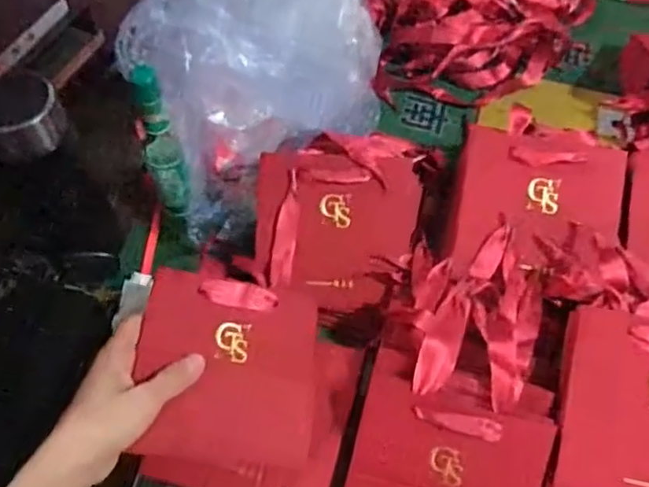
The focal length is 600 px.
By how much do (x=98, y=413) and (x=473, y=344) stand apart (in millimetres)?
280

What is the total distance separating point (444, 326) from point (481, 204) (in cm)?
12.8

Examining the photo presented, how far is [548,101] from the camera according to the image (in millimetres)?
744

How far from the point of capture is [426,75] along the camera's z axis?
2.317 ft

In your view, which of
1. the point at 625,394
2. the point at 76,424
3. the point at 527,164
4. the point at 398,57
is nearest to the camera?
the point at 76,424

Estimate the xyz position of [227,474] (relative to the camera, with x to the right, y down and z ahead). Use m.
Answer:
(-0.072, 0.174, 0.460)

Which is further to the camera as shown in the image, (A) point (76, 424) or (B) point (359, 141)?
(B) point (359, 141)

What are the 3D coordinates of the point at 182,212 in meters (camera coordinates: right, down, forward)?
(-0.132, -0.030, 0.563)

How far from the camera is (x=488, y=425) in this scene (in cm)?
43.8

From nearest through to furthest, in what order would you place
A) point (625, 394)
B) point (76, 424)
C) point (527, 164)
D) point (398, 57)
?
point (76, 424) < point (625, 394) < point (527, 164) < point (398, 57)

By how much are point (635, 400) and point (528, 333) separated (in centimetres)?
8.8

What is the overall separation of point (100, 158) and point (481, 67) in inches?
17.81

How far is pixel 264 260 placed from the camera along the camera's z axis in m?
0.535

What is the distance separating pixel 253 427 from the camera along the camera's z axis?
0.472 meters

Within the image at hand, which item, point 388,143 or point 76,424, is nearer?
point 76,424

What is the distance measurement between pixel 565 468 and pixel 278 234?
292mm

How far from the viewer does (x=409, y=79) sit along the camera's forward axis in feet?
2.336

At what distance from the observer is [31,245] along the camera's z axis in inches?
21.79

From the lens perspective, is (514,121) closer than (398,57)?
Yes

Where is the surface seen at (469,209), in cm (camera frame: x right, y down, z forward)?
(13.1, -3.1, 53.1)

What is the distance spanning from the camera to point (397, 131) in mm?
671

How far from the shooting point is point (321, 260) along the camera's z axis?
21.28 inches

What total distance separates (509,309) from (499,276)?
0.154ft
